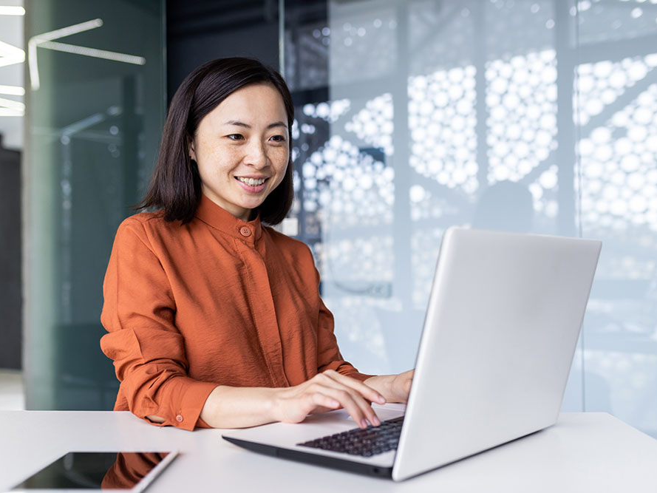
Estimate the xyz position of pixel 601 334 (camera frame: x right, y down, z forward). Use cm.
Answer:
(109, 35, 262)

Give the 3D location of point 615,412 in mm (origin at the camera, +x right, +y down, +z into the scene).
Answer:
(1151, 664, 2627)

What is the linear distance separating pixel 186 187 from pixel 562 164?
6.06 ft

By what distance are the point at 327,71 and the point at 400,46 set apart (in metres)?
0.40

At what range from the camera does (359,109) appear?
311cm

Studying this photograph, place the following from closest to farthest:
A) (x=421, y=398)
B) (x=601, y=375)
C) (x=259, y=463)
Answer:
(x=421, y=398) < (x=259, y=463) < (x=601, y=375)

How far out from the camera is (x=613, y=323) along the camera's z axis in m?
2.60

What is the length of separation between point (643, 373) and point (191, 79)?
2.13m

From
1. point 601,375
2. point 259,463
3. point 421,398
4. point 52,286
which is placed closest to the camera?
point 421,398

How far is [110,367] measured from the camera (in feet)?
10.8

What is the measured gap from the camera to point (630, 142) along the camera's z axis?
2.61 m

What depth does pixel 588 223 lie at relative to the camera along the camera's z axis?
8.69ft

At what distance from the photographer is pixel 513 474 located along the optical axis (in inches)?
29.4

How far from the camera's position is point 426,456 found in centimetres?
69

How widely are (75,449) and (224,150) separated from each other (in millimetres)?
653

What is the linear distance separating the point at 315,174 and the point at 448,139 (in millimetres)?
685

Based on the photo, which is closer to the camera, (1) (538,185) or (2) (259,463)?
(2) (259,463)

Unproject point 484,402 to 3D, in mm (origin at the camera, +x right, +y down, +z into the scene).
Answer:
(180, 180, 756)

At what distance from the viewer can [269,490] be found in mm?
681

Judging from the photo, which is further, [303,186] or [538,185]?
[303,186]

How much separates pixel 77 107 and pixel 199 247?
7.26ft

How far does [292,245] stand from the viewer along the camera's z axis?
1.59m
